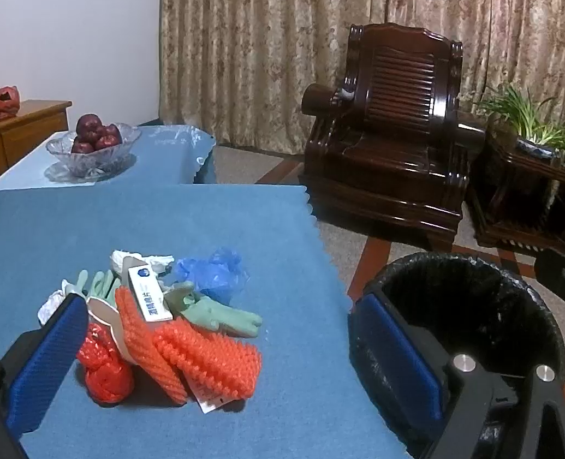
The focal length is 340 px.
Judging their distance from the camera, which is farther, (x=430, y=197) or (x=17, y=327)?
(x=430, y=197)

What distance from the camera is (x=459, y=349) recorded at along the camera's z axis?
533 mm

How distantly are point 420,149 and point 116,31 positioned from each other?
2.151m

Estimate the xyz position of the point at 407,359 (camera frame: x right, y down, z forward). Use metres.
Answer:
(0.036, 0.037, 0.086)

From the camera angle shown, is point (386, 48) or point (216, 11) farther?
point (216, 11)

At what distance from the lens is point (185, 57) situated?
90.99 inches

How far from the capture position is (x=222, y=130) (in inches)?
98.54

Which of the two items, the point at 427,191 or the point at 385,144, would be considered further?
the point at 385,144

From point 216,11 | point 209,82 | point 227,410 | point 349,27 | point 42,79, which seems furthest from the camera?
point 209,82

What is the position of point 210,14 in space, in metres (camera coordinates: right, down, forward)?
(-0.476, -1.583, 2.061)

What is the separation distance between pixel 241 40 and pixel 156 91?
879 mm

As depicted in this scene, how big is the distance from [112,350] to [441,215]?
1.400 meters

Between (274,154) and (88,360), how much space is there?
7.511ft

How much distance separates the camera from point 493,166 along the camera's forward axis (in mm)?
1533

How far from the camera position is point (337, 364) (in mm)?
380

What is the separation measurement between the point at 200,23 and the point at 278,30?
0.629 metres

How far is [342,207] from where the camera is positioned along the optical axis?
154.2cm

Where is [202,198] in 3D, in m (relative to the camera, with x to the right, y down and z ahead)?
(-0.166, -0.063, 0.679)

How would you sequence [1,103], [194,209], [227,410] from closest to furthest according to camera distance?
1. [227,410]
2. [194,209]
3. [1,103]

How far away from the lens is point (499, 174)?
4.683 feet

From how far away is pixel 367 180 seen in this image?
1.454m

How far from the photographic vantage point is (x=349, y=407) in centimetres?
32.9

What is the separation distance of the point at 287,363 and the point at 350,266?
101.7 cm
